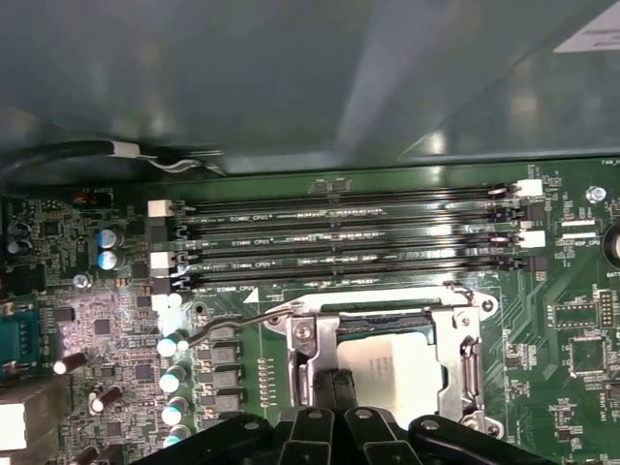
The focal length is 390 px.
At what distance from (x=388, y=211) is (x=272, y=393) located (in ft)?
0.311

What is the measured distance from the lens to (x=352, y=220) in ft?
0.548

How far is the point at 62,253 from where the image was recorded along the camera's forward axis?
6.58 inches

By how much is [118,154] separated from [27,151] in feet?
0.078

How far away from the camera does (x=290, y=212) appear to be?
0.167m

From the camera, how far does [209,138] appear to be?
12.3 cm

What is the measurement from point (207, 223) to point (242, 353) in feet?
0.193

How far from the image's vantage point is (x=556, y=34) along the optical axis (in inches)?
2.44

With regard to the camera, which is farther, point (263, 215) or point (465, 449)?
point (263, 215)

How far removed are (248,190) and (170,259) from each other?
43mm

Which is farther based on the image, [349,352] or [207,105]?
[349,352]

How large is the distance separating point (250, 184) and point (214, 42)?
0.105m

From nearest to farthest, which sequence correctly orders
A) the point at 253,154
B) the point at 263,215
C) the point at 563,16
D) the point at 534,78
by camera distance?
the point at 563,16, the point at 534,78, the point at 253,154, the point at 263,215

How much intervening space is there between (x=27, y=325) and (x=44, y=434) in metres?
0.045

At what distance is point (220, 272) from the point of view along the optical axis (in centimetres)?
16.7

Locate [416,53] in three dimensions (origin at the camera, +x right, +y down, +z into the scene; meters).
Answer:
(0.019, -0.033, 0.069)

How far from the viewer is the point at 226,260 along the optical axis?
0.166 metres

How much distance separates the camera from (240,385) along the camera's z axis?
168 millimetres

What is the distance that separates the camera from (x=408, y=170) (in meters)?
0.168

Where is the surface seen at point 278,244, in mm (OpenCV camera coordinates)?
(-13, 3, 167)

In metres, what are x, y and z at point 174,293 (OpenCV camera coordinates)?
(-0.056, 0.023, 0.160)

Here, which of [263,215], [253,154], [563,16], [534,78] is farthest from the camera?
[263,215]

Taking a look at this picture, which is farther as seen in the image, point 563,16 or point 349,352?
point 349,352
